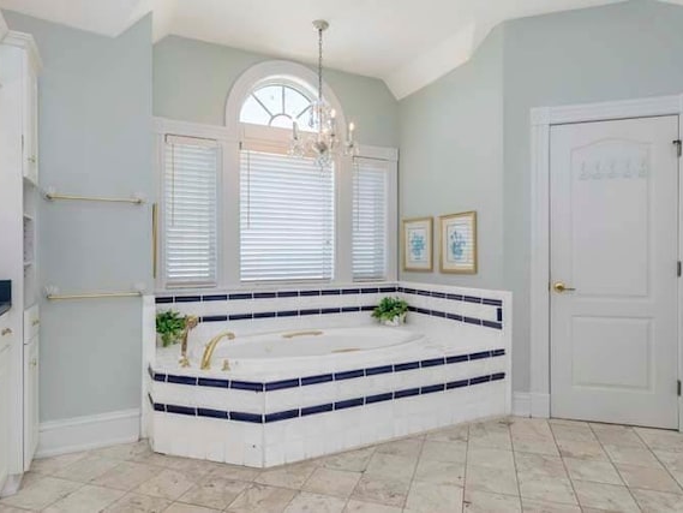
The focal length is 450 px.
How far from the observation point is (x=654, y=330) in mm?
2934

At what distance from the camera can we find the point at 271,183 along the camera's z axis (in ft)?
12.7

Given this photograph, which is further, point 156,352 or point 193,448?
point 156,352

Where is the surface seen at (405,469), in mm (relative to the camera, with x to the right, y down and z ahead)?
(340, 1134, 2408)

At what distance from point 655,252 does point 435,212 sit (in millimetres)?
1636

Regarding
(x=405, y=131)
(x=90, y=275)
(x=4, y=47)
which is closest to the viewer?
(x=4, y=47)

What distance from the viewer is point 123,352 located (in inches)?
110

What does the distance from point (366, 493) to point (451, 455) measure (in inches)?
25.4

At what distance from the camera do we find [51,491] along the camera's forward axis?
2216 millimetres

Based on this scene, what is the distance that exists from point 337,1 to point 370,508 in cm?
302

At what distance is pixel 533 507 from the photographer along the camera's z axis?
6.66 ft

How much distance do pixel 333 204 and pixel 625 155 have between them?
2.29 metres

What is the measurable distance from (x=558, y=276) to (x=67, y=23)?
3462 mm

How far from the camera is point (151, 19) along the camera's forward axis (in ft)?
9.44

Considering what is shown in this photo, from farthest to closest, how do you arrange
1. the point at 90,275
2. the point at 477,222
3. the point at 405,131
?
1. the point at 405,131
2. the point at 477,222
3. the point at 90,275

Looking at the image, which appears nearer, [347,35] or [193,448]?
[193,448]

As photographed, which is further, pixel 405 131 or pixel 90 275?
pixel 405 131

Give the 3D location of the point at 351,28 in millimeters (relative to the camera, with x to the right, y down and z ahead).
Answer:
(73, -1711, 3392)

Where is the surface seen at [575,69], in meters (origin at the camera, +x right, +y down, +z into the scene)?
(1.61, -1.29, 3.08)

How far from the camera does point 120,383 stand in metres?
2.79

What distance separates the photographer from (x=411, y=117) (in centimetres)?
422

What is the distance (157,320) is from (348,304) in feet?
5.35

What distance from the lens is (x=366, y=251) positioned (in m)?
4.29
